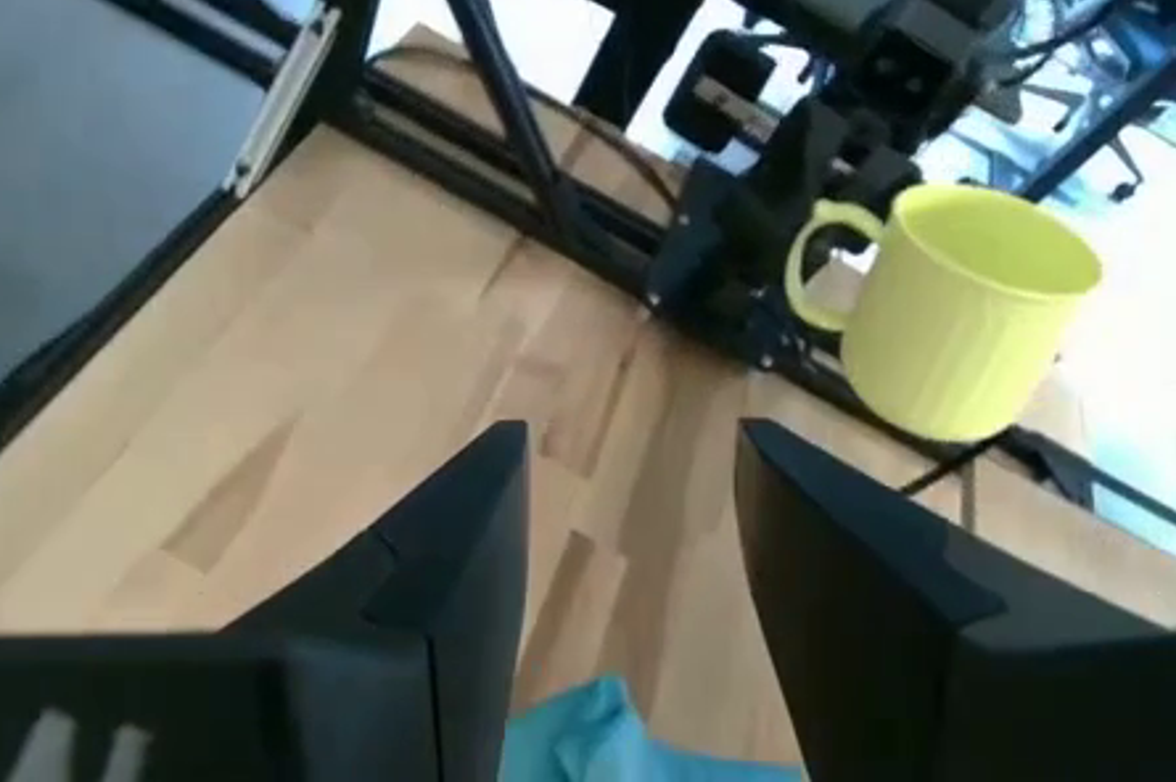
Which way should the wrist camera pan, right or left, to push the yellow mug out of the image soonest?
left
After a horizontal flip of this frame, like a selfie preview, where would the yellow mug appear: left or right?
left
